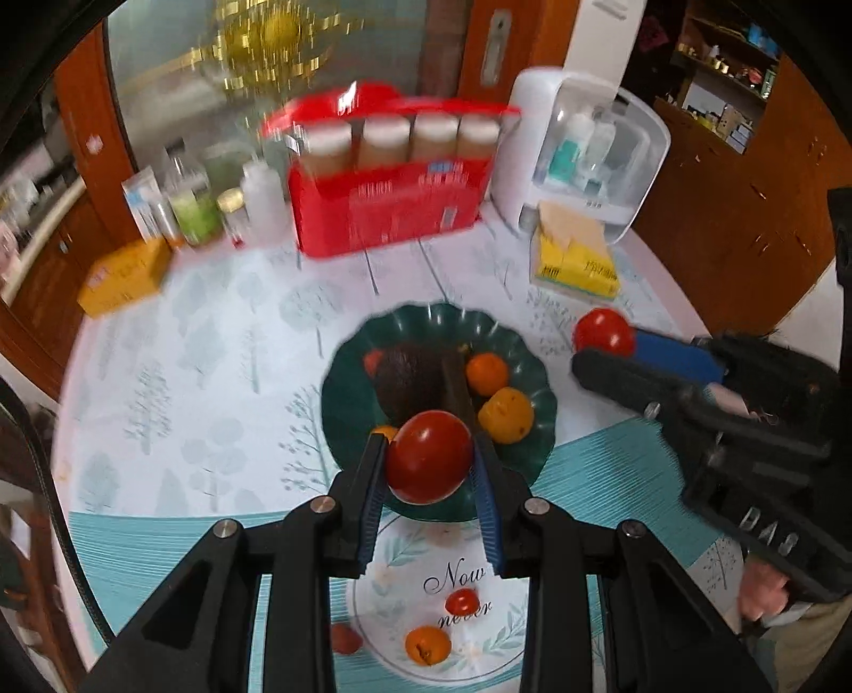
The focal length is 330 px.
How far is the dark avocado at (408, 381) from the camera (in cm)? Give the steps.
Actual span ≈ 6.5 cm
Edge pixels: (375, 392), (442, 371)
Span in pixels = √((442 - 375)² + (392 - 371)²) = 70 px
Depth = focal length × actual span / span in pixels = 330 × 6.5 / 70 = 30.6 cm
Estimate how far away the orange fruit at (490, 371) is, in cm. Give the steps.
Actual span ≈ 4.4 cm
Edge pixels: (469, 384), (506, 362)
Span in pixels = √((506 - 469)² + (384 - 362)²) = 43 px
Depth = focal length × actual span / span in pixels = 330 × 4.4 / 43 = 33.8 cm
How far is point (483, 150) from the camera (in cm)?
35.9
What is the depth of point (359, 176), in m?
0.322
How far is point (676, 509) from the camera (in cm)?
28.9
